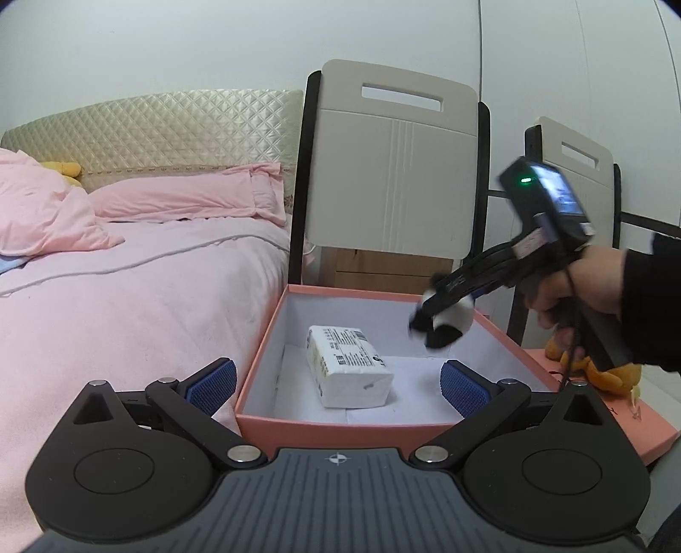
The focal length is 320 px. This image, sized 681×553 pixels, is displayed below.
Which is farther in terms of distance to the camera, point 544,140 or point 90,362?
point 544,140

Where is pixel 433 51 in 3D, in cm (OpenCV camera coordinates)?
(44.7, -110.1, 114.9)

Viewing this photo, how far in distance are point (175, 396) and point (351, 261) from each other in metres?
0.888

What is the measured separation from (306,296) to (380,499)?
0.462m

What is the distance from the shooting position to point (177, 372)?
184 mm

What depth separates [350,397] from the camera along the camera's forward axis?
37.7 centimetres

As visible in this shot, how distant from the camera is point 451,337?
0.290 metres

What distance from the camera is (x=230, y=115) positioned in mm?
1069

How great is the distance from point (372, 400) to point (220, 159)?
107.6cm

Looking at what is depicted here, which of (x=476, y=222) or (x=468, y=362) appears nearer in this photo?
(x=468, y=362)

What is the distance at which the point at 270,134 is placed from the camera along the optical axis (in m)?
1.110

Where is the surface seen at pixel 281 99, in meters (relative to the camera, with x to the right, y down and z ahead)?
(-0.220, -0.733, 1.085)

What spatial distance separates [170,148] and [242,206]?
566mm

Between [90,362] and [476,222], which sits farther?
[476,222]

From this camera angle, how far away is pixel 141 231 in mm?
532

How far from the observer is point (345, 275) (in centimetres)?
96.8

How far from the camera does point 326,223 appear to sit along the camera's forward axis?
0.505 metres

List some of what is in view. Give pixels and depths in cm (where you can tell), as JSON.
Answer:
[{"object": "pink-covered bed", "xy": [127, 306], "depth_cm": 22.8}, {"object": "panda", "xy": [447, 324], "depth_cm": 28.3}, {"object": "tissue pack", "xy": [346, 371], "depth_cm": 36.6}, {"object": "pink lid", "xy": [630, 420]}, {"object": "box", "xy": [340, 425]}]
